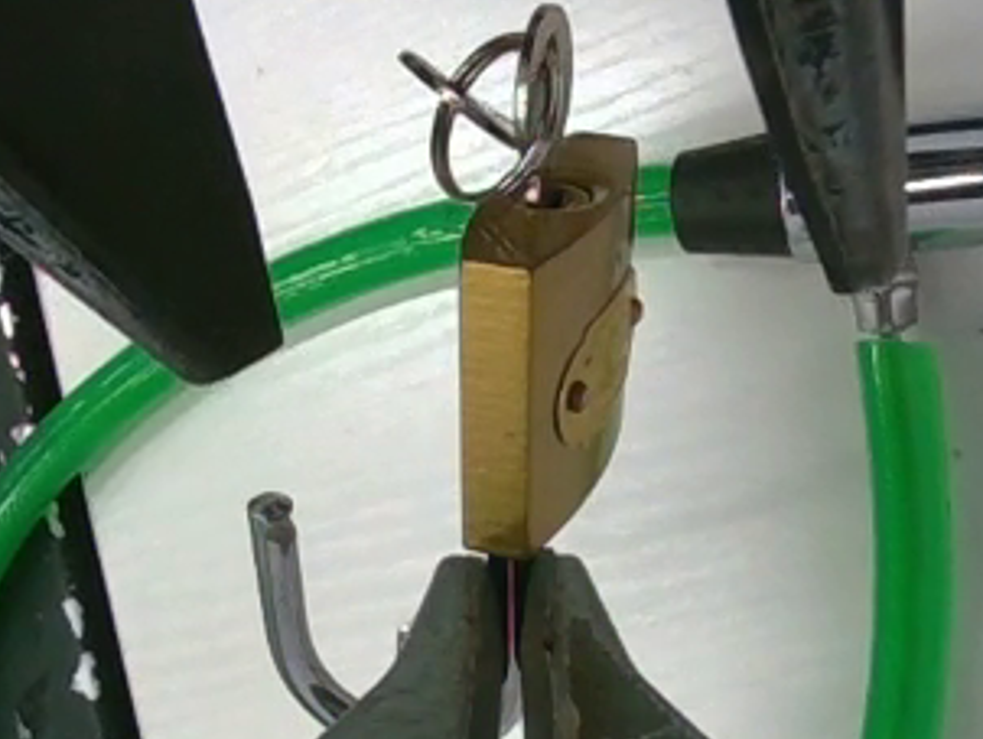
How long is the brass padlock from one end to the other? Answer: 3.8 centimetres
